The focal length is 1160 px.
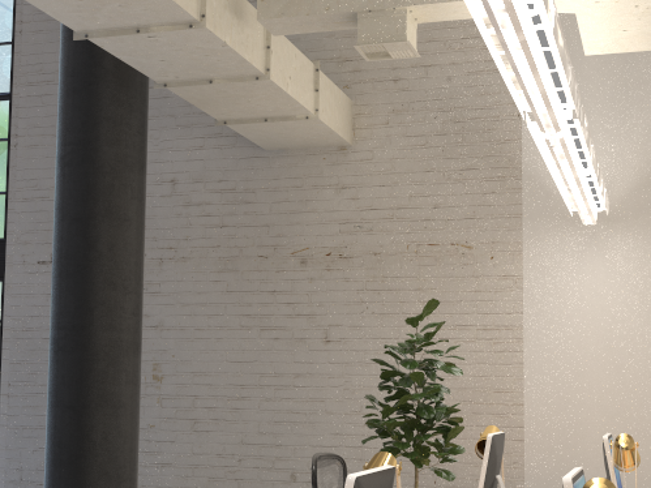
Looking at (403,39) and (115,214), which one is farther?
(115,214)

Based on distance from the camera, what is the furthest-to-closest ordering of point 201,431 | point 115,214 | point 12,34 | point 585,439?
1. point 12,34
2. point 201,431
3. point 585,439
4. point 115,214

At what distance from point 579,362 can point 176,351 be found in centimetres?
261

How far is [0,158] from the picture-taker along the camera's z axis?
8.62 m

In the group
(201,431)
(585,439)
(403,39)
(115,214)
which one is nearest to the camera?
(403,39)

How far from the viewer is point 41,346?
7.97 metres

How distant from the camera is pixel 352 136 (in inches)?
297

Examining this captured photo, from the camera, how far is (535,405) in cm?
701

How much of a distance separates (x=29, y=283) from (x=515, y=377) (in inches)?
135

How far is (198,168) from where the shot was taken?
308 inches

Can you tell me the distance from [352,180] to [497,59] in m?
3.78

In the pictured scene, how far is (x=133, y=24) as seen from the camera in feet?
16.5

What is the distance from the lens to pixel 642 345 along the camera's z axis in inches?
271

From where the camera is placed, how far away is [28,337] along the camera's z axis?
315 inches

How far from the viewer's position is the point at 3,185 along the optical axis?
858 cm

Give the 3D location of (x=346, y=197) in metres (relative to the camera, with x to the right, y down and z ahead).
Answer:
(0.13, -0.30, 7.50)

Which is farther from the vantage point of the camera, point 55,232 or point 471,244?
point 471,244

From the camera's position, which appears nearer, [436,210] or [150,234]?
[436,210]

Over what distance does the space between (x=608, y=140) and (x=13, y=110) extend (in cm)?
414

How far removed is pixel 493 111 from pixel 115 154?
240cm

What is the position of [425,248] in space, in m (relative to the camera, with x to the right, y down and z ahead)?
(0.63, 0.03, 7.32)

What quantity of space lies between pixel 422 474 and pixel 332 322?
110cm

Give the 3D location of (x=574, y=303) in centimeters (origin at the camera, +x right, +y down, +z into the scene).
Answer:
(149, 36, 703)
